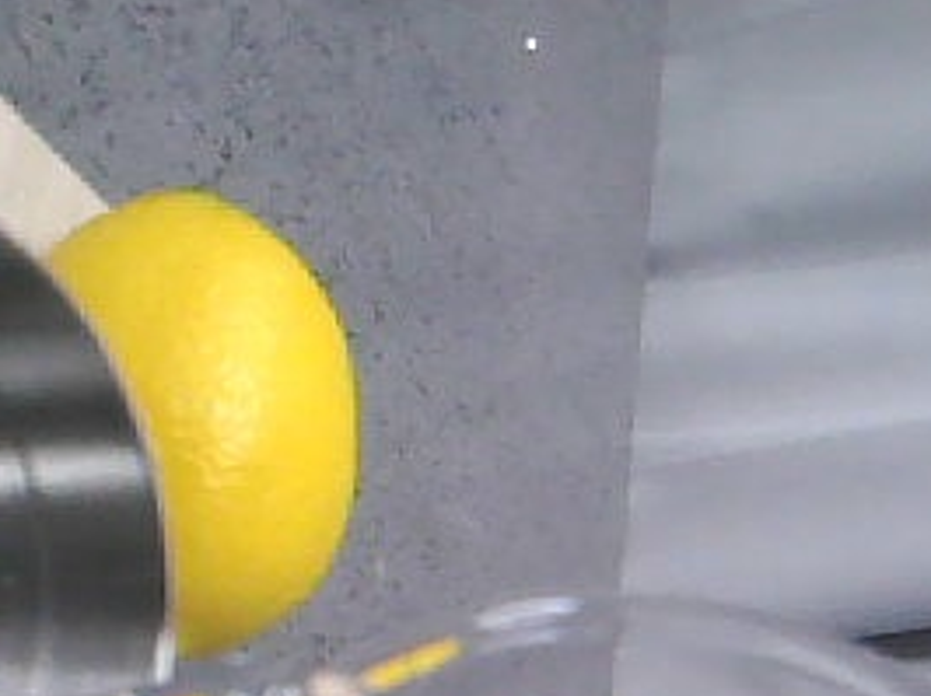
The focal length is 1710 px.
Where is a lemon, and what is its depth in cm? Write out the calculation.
Pixel: (232, 424)
Edge pixels: (162, 194), (303, 604)
Size in the image = √((303 − 162)² + (604 − 194)²) = 434 px
Actual size ≈ 7.6 cm
Depth = focal length × actual size ÷ size in the image = 1710 × 7.6 ÷ 434 = 29.9 cm
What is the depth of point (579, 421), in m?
0.659
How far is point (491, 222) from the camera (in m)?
0.591
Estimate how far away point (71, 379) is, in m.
0.110
